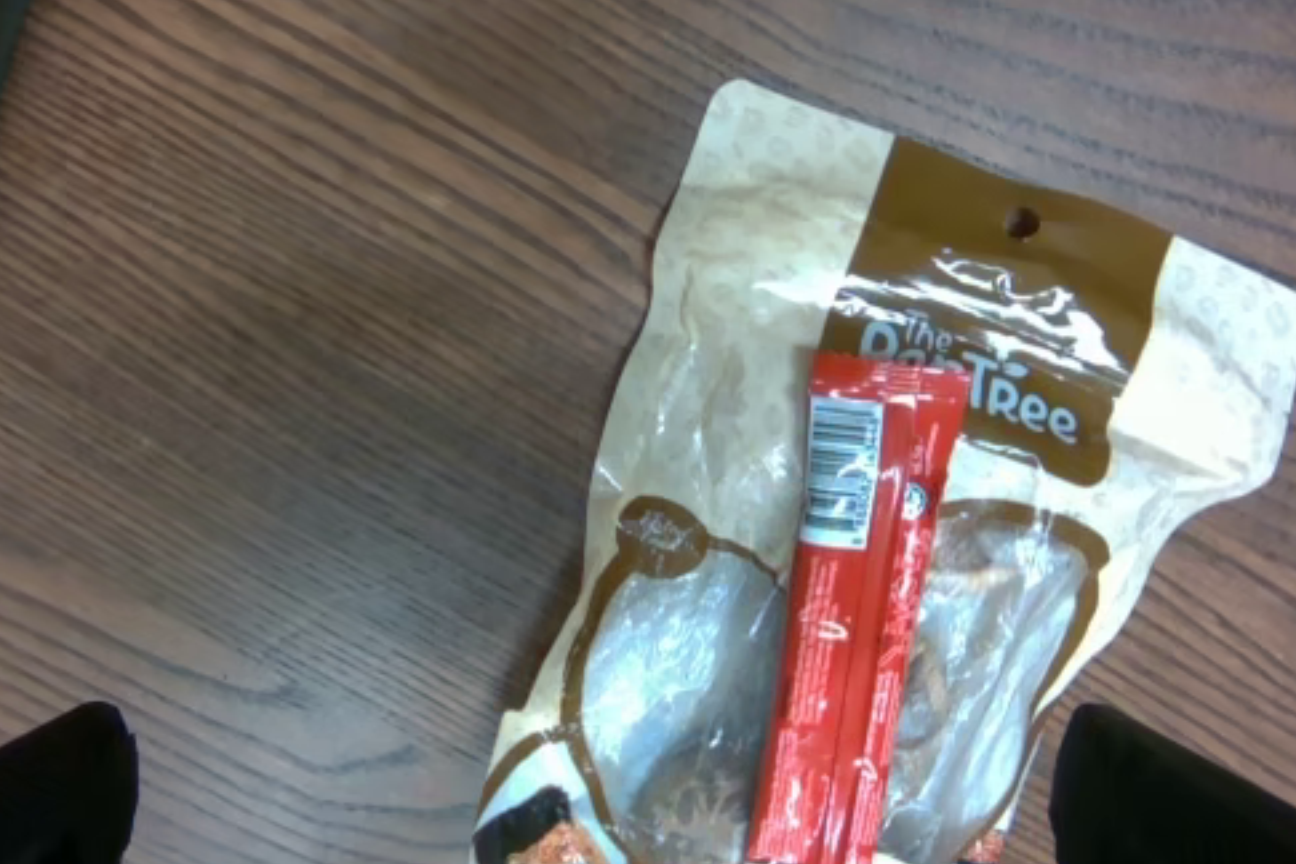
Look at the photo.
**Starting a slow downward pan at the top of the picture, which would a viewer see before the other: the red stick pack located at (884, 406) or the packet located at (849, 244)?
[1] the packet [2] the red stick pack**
[1]

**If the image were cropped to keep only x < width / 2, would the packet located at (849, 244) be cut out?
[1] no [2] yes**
[2]

